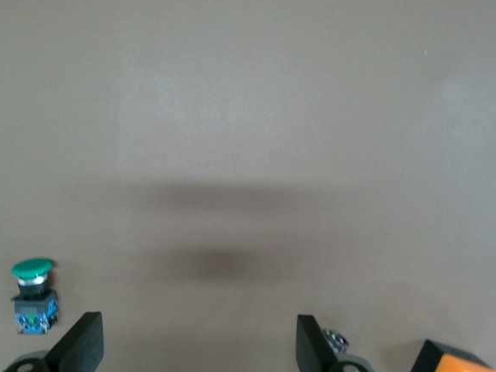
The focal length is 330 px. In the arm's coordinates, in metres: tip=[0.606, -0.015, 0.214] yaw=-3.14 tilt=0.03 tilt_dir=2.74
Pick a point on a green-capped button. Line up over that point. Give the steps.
Green-capped button: pixel (31, 268)
Spot straight below the gripper: (207, 230)
Offset right in the picture: about -0.189 m
Offset up in the picture: about -0.034 m
Picture right, in the arm's axes = (cos(yaw), sin(yaw)) = (cos(-3.14), sin(-3.14)) = (-1.000, -0.002)
Picture up, in the arm's axes = (-sin(yaw), cos(yaw)) = (0.002, -1.000)
Move = offset right * picture right + offset up * picture up = -0.189 * (-1.000, -0.002) + (-0.034) * (0.002, -1.000) = (0.189, 0.034) m
Target = tip + move = (0.606, -0.015) + (0.189, 0.034) = (0.795, 0.019) m
Length of the move = sqrt(0.189^2 + 0.034^2) = 0.192 m
Lined up already (within 0.02 m)? 0.192 >= 0.02, so no
